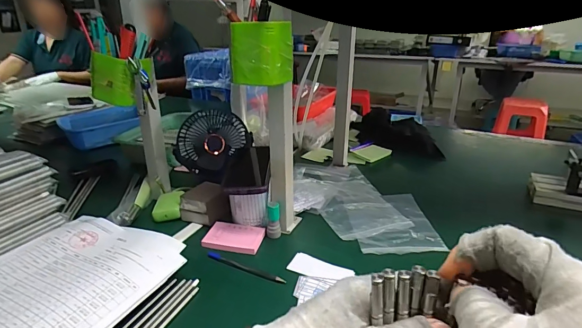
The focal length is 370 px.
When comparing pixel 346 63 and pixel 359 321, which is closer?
pixel 359 321

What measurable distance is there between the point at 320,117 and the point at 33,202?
2.766 feet

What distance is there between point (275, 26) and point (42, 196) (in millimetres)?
459

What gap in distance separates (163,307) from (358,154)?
25.87 inches

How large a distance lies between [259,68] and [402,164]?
695 millimetres

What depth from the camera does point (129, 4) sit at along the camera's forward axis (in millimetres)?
619

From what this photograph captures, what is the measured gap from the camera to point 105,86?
2.028 feet

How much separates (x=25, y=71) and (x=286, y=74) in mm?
2273

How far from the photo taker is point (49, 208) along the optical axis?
60.0 cm

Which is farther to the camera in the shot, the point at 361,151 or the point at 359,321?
the point at 361,151

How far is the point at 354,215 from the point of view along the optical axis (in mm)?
725

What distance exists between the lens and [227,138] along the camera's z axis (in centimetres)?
77.5

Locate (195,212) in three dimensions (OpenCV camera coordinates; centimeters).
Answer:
(-17.7, 9.0, 68.4)

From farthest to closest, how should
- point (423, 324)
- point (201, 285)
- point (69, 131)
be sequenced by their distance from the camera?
point (69, 131), point (201, 285), point (423, 324)

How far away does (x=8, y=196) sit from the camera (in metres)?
0.552

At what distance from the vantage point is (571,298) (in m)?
0.158

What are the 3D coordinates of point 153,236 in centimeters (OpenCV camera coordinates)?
(-21.6, 11.4, 57.7)

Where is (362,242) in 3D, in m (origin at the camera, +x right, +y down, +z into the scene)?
(0.124, 0.137, 0.638)

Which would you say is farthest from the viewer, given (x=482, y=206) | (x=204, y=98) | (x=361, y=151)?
(x=204, y=98)

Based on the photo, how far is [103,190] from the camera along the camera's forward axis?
88.5 cm

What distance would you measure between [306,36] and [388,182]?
0.590 metres

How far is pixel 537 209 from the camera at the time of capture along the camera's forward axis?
778 mm

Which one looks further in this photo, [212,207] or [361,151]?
[361,151]
